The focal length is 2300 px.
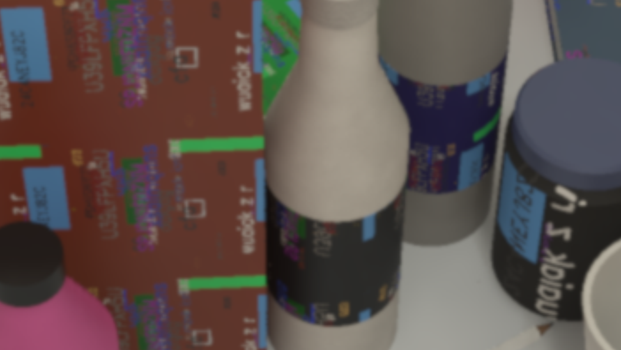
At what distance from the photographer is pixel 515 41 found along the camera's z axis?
116.0 cm

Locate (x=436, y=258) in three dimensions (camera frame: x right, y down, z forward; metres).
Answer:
(0.059, 0.039, 1.074)

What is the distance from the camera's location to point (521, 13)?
3.847ft

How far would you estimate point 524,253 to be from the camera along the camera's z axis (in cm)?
102.0

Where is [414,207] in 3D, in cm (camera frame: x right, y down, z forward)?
(4.8, 1.5, 105.7)

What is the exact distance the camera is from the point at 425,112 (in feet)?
3.292

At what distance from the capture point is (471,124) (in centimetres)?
101.4

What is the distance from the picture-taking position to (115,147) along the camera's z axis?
0.869 metres

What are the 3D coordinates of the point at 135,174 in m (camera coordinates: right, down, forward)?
(-0.067, 0.000, 0.882)

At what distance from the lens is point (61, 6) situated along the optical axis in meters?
0.808

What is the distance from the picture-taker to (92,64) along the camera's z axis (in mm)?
832

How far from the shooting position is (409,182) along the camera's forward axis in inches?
41.12
